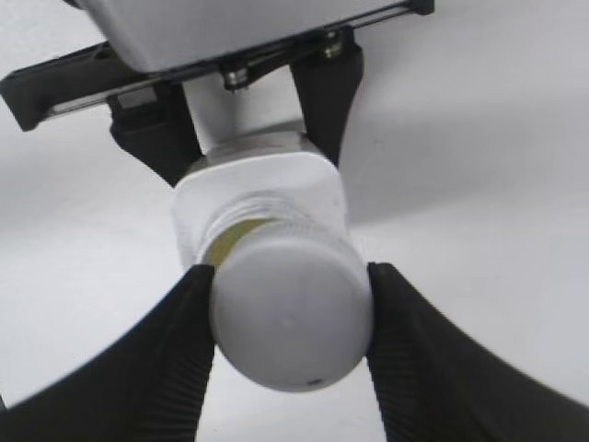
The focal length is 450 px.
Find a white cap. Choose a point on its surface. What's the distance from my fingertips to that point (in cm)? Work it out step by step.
Where the fingertips would meet: at (292, 298), depth ≈ 12.1 cm
White cap: at (291, 306), depth ≈ 10.6 cm
Ahead = object depth − fingertip depth = 10.6 − 12.1 = -1.5 cm
Right of the fingertips ≈ 0.0 cm
Down from the fingertips ≈ -0.1 cm
Straight-line distance = √(ahead² + right² + down²) = √((-1.5)² + 0.0² + (-0.1)²) = 1.5 cm
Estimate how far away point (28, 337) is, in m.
0.262
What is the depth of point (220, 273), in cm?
10.7
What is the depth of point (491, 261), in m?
0.249
